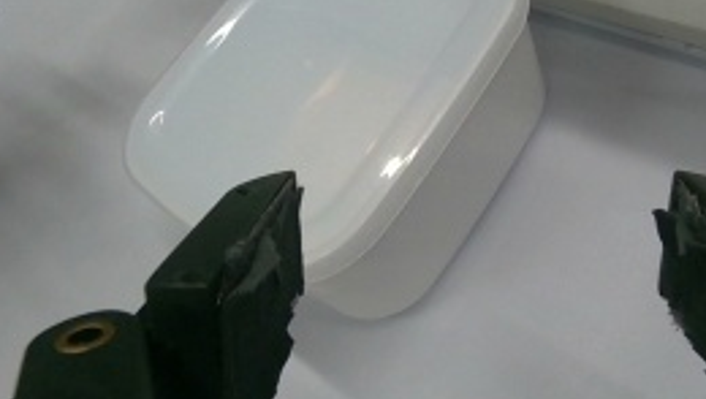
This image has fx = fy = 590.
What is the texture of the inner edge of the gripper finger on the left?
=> The inner edge appears rough, ragged and torn.
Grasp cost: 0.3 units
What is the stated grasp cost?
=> The stated grasp cost is 0.3 units.
What's the front-to-back distance from point (498,31) to point (191,139), relative to the camera? A rough figure will do.
=> 3 centimeters behind.
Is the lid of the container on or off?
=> On
nearer the camera? point (378,115) or point (547,101)
=> Should be point (378,115).
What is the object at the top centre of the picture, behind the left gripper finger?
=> A white plastic container
The white lidded plastic container seen at (335,109) is how far from the camera? A rough figure will do.
=> 18 centimeters or so.
